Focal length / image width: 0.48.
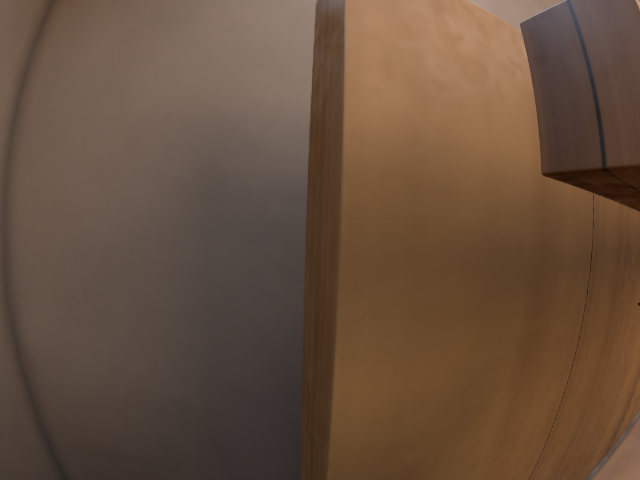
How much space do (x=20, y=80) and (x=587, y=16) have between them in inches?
31.55

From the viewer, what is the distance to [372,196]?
237 millimetres

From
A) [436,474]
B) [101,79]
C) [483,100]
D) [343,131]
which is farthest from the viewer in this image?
[101,79]

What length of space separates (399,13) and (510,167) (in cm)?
19.8

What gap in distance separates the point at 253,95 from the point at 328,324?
0.437 m

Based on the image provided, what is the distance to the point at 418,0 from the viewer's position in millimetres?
242

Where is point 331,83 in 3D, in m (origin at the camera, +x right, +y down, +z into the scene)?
(0.010, -0.139, 0.252)

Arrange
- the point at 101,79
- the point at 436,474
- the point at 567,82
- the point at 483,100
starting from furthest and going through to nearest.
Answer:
the point at 101,79 > the point at 436,474 > the point at 483,100 > the point at 567,82

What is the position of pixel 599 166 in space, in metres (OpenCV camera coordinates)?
(0.130, -0.034, 0.100)

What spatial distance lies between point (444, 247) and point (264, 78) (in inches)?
17.60

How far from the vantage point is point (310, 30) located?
1.734 feet

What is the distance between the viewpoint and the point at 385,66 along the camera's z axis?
0.768 feet

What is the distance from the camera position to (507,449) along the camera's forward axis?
1.112 ft

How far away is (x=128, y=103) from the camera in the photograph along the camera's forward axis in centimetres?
43.9

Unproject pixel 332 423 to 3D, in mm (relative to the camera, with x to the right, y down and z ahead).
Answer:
(11, 162, 240)

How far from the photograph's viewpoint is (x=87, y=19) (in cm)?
38.4

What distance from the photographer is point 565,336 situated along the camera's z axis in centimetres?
35.6

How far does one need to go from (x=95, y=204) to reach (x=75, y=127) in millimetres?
153

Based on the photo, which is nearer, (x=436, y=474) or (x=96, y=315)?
(x=436, y=474)

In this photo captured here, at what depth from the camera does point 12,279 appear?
0.381m

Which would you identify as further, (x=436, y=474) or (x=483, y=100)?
(x=436, y=474)

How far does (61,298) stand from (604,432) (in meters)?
1.522

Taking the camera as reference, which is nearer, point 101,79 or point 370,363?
point 370,363
